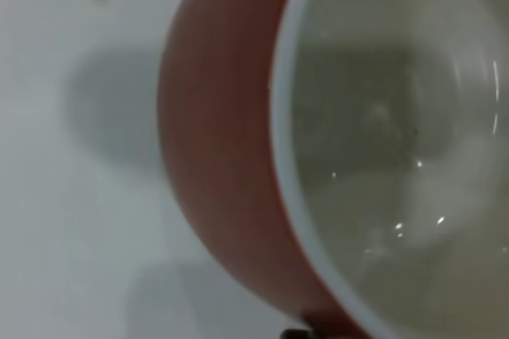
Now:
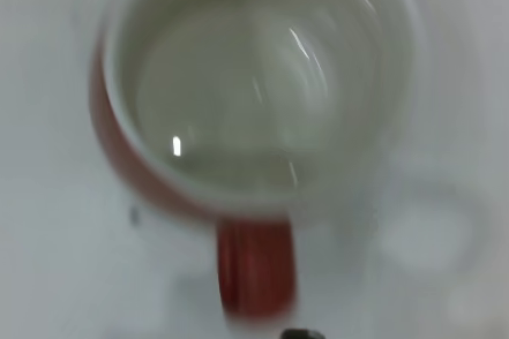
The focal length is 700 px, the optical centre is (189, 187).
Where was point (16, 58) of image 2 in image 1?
out of view
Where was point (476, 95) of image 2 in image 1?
out of view
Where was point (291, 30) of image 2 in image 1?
out of view
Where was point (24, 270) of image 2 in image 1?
out of view
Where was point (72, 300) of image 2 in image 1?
out of view
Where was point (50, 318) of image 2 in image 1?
out of view
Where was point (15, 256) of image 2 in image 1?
out of view
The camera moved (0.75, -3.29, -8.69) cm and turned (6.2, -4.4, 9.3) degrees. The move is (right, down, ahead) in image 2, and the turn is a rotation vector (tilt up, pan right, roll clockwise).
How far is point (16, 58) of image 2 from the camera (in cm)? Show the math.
Match in image 1: out of view, so can't triangulate
Depth by eye ~ 25.3 cm
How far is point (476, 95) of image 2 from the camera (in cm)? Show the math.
Match in image 1: out of view, so can't triangulate
Depth by eye ~ 26.4 cm
